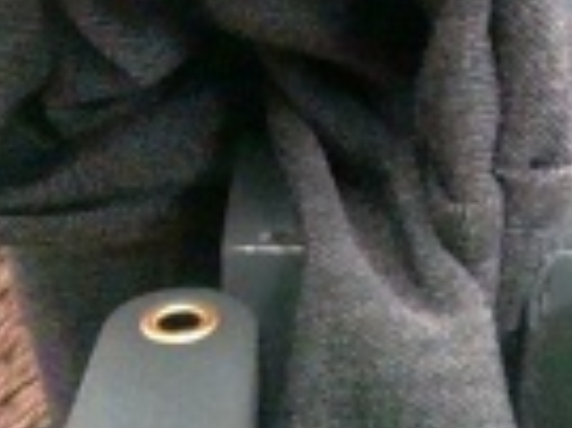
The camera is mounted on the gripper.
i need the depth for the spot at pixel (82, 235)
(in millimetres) Around 98 mm.
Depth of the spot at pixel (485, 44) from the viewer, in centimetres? Looks like 7.9 cm.
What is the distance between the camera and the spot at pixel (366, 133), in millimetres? That's 92 mm.
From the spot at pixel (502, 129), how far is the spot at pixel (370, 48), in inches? roughly 0.7 in
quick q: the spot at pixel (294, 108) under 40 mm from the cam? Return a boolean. False
